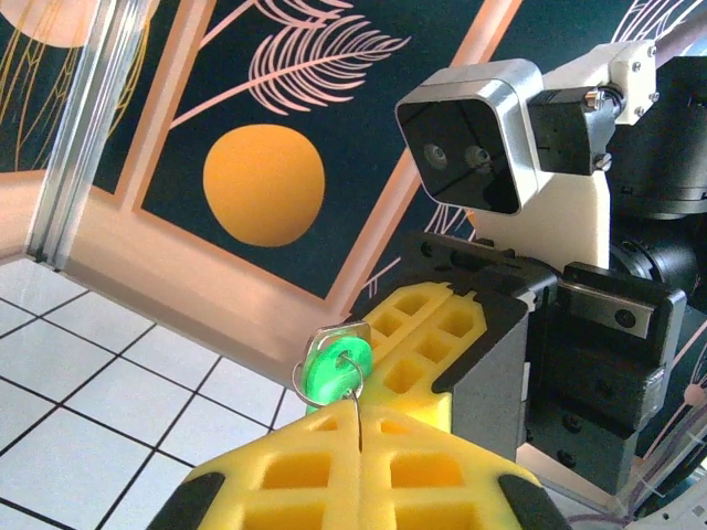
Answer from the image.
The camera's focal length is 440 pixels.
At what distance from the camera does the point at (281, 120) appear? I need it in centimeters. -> 60.4
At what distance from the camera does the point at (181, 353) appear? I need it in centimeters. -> 57.3
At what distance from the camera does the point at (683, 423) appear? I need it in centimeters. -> 68.9
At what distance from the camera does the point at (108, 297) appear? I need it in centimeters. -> 60.3
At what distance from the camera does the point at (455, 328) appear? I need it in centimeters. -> 13.6
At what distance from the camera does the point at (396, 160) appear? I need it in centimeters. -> 61.1
